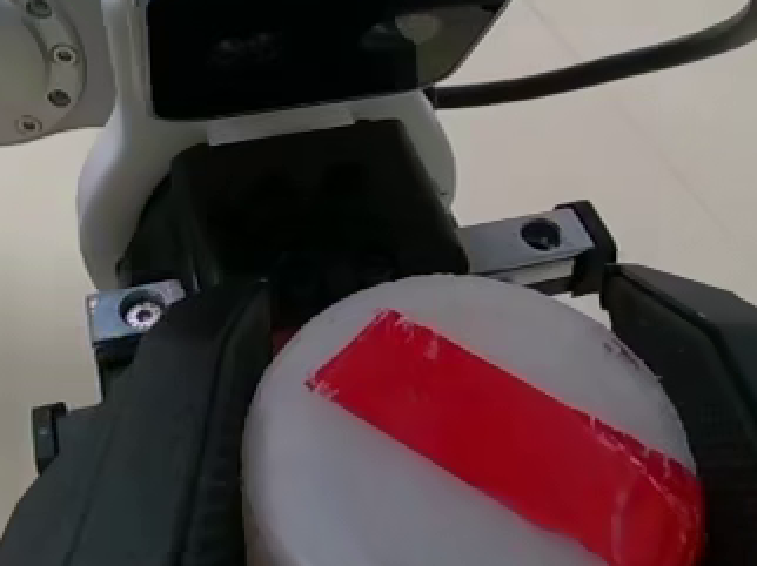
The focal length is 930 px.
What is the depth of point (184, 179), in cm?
13.8
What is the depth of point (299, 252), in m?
0.13
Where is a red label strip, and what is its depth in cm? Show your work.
Location: (563, 470)
Opposite edges: (358, 336), (697, 556)
Apparent size = √((697 − 358)² + (556 − 336)²) = 404 px
Physical size ≈ 3.2 cm
Depth = focal length × physical size ÷ apparent size = 930 × 3.2 ÷ 404 = 7.4 cm
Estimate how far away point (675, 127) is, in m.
0.43
